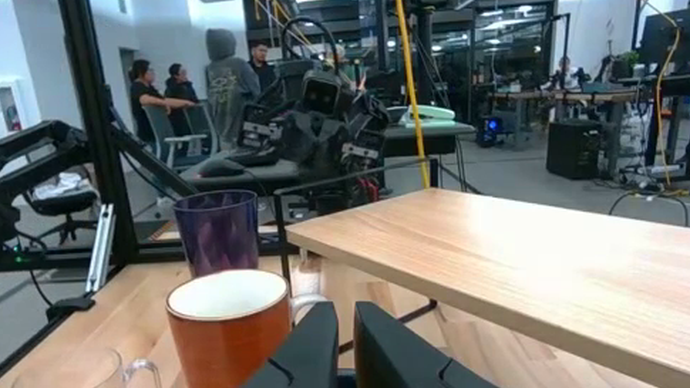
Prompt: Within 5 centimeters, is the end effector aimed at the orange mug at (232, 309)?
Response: No

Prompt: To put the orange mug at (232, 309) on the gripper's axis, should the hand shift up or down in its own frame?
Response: For pointing at the orange mug at (232, 309), the required vertical shift in the tool frame is down.

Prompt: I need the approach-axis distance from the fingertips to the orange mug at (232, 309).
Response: The forward offset of the orange mug at (232, 309) from the gripper's fingertips along the approach axis is 19.9 centimeters.

